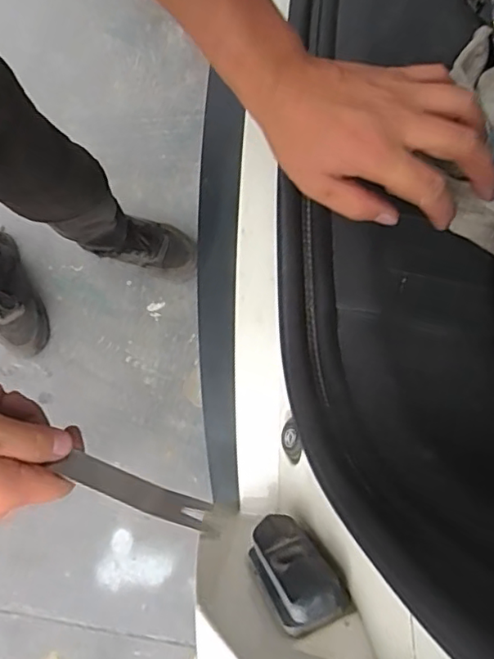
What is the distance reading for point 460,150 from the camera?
0.971 feet

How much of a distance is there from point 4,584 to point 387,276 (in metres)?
1.025

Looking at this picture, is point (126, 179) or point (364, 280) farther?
point (126, 179)

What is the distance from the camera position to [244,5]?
29.0cm

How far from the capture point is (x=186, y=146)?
1134 mm

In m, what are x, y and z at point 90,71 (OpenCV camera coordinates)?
(-0.350, -0.578, 1.164)

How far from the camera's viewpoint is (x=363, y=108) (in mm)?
297

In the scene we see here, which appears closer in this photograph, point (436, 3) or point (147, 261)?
point (436, 3)

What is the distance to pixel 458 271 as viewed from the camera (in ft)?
1.247

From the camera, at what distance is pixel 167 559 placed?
3.620 ft

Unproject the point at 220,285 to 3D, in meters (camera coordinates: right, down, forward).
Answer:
(-0.024, -0.044, 0.503)

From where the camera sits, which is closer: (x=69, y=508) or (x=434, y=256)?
(x=434, y=256)

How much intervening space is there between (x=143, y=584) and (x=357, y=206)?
3.170 feet

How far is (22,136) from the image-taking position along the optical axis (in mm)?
538

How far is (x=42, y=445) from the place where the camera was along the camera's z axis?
1.254 feet

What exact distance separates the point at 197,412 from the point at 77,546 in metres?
0.316

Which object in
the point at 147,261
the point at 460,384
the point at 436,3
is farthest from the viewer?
the point at 147,261

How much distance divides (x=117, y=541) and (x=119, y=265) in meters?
0.508

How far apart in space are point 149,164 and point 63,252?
251mm

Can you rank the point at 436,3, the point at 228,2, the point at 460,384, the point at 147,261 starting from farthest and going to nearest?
the point at 147,261 > the point at 436,3 > the point at 460,384 > the point at 228,2

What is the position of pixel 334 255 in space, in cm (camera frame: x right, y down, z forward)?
(6.2, -5.4, 38.7)

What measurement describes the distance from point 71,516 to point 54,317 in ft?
1.196

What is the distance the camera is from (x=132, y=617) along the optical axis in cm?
111.1
